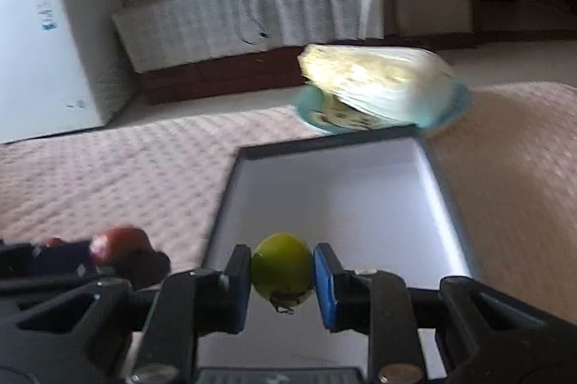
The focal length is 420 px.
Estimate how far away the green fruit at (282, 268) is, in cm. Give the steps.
True size ≈ 2.5 cm
Endpoints: (282, 233), (282, 306)
Size in pixels = 306 − 233 = 73 px
Distance from the camera = focal length × true size ÷ size in pixels = 420 × 2.5 ÷ 73 = 14.4 cm
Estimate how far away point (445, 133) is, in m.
0.435
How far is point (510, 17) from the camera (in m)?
2.327
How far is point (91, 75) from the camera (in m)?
1.813
